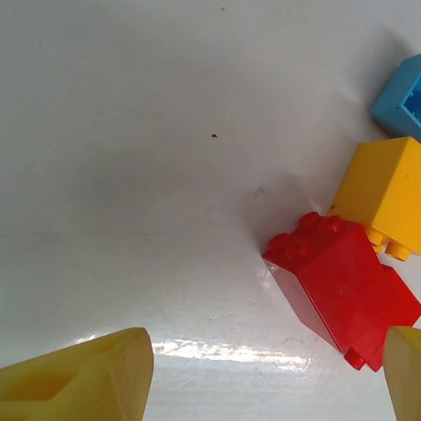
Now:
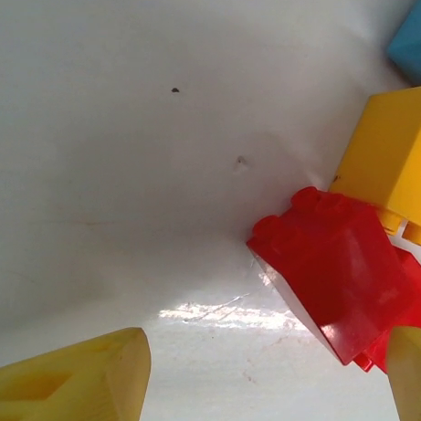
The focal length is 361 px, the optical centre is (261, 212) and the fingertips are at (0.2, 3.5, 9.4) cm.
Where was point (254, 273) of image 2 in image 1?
[267, 281]
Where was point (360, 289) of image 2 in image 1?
[353, 289]
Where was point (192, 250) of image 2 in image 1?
[220, 260]
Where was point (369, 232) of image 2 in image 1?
[359, 244]
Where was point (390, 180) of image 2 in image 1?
[374, 206]
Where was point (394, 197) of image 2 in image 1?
[378, 219]
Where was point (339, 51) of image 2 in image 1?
[334, 111]
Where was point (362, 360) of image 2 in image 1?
[354, 358]
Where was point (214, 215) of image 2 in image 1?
[238, 232]
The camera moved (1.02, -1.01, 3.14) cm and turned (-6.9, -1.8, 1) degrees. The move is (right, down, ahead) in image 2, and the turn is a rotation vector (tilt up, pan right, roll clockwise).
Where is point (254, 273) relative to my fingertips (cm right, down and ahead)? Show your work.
Match in image 1: (267, 281)
Lens distortion: small
With the camera's turn undone = (267, 281) rotated by (6.9, 1.8, -1) degrees = (279, 237)
Shift in y = 237 - 273 = -36 px
Pixels from centre = 237 - 212 = 25 px
Depth = (focal length * move down - pixels from centre * move ahead) / shift = (361 * (-1.01) - 25 * 3.14) / (-36) = (-364.61 - 78.5) / (-36) = -443.11 / (-36) = 12.3 cm
Right of the camera = (x - centre x) * depth / focal length = (254 - 261) * 12.3 / 361 = -0.2 cm
Down from the camera = (y - centre y) * depth / focal length = (273 - 212) * 12.3 / 361 = 2.1 cm
From the fingertips = (right, down, depth) - fingertips = (-0.2, 2.1, 12.3) - (0.2, 3.5, 9.4) = (-0.4, -1.4, 2.9) cm
If I closed now, would that point be between the fingertips? no
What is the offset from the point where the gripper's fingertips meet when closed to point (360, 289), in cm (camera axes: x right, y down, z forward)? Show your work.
Match in image 1: (353, 289)
Lens distortion: small
With the camera's turn undone = (353, 289) rotated by (6.9, 1.8, -1) degrees = (364, 243)
Shift in y = 243 - 289 = -46 px
Pixels from centre = 243 - 212 = 31 px
Depth = (focal length * move down - pixels from centre * move ahead) / shift = (361 * (-1.01) - 31 * 3.14) / (-46) = (-364.61 - 97.34) / (-46) = -461.95 / (-46) = 10.0 cm
Right of the camera = (x - centre x) * depth / focal length = (360 - 261) * 10.0 / 361 = 2.7 cm
Down from the camera = (y - centre y) * depth / focal length = (289 - 212) * 10.0 / 361 = 2.1 cm
From the fingertips = (right, down, depth) - fingertips = (2.7, 2.1, 10.0) - (0.2, 3.5, 9.4) = (2.5, -1.4, 0.6) cm
If I closed now, would that point be between the fingertips? maybe
